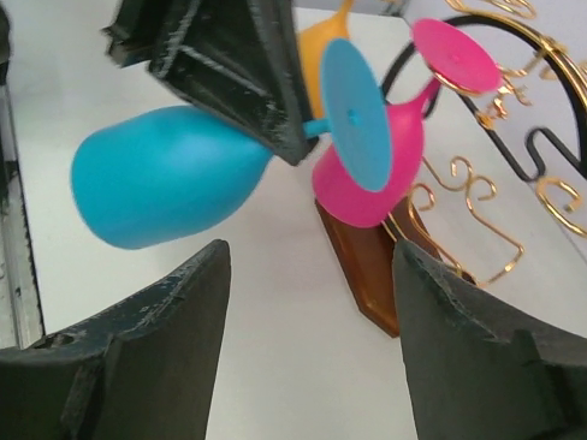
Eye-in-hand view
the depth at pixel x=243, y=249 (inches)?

approx. 19.7 inches

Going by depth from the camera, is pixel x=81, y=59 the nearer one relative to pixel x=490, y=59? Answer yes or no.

no

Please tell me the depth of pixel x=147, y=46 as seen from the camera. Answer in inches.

approx. 8.5 inches

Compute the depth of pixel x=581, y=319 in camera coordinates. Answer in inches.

approx. 24.7 inches

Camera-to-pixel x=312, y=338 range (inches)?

approx. 18.6 inches

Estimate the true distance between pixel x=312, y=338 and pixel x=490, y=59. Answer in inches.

approx. 11.9 inches

